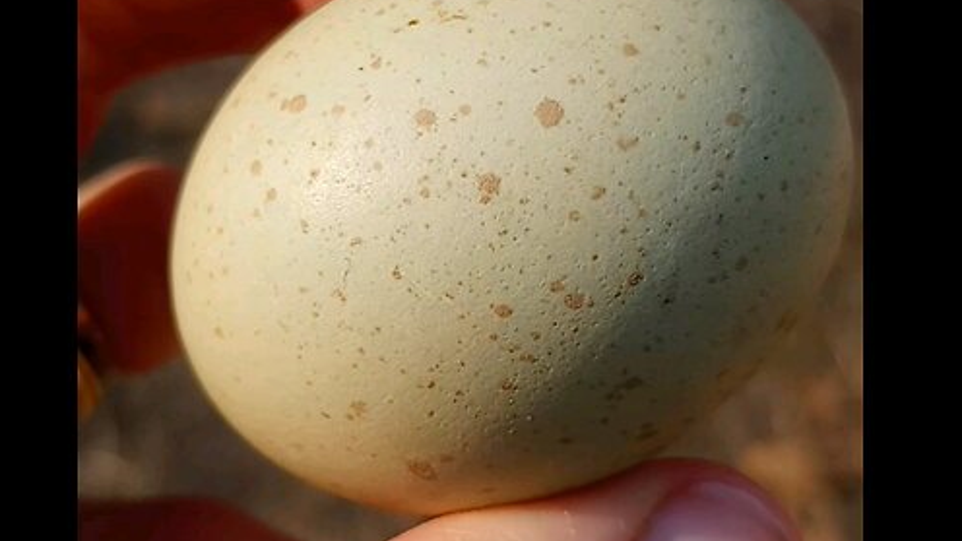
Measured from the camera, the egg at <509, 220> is 14.0cm away.
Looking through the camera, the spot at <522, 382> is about 14.4cm away.
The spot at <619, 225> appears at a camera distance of 14.1cm.
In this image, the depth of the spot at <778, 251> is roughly 14.7cm.
